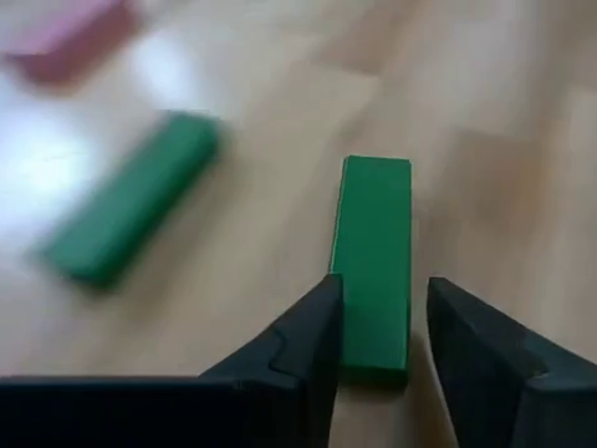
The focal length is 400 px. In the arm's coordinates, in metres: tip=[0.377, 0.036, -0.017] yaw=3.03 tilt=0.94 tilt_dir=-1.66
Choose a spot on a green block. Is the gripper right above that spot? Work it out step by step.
Green block: at (372, 254)
Spot straight below the gripper: (389, 297)
Offset right in the picture ≈ -0.005 m
Offset up in the picture ≈ 0.008 m
Picture right, in the arm's axes = (cos(yaw), sin(yaw)) = (cos(3.03), sin(3.03)) = (-0.994, 0.111)
Picture up, in the arm's axes = (-sin(yaw), cos(yaw)) = (-0.111, -0.994)
Move = offset right × picture right + offset up × picture up = -0.005 × (-0.994, 0.111) + 0.008 × (-0.111, -0.994) = (0.004, -0.009) m
New position = tip + move = (0.377, 0.036) + (0.004, -0.009) = (0.381, 0.027) m
Distance to move = √(0.004² + (-0.009)²) = 0.010 m
Lined up (within 0.02 m)? 0.010 < 0.02, so yes
